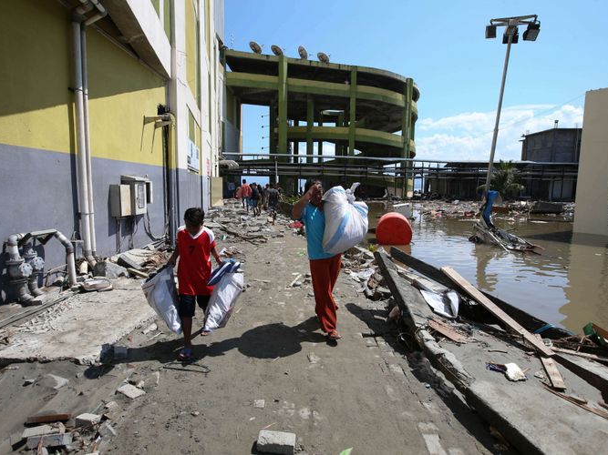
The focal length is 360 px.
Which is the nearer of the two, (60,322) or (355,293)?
(60,322)

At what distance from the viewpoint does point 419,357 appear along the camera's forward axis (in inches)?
148

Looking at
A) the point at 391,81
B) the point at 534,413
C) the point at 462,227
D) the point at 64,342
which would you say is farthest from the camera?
the point at 391,81

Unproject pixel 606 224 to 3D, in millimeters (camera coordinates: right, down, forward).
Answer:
(12222, -129, 15010)

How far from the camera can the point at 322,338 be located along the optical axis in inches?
163

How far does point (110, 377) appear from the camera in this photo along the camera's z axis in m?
3.06

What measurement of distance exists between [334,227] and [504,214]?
88.6 ft

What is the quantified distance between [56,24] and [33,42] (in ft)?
2.16

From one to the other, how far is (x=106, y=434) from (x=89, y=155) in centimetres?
446

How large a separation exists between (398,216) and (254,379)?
10.3 meters

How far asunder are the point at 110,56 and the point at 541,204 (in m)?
30.4

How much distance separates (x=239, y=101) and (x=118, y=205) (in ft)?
118

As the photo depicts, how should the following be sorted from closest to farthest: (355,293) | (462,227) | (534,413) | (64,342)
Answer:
1. (534,413)
2. (64,342)
3. (355,293)
4. (462,227)

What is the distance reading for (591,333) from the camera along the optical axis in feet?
13.6

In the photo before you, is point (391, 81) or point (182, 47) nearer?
point (182, 47)

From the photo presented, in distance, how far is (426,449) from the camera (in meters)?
2.42

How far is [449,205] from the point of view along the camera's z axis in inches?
1299

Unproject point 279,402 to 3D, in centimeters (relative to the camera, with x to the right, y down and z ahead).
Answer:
(-20, 139, 285)

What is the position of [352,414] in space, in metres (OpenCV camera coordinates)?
(0.37, 1.42, 2.76)

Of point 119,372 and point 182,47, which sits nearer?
point 119,372

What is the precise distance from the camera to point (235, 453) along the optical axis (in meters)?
2.27

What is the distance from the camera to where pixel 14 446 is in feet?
7.23

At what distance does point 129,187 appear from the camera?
268 inches
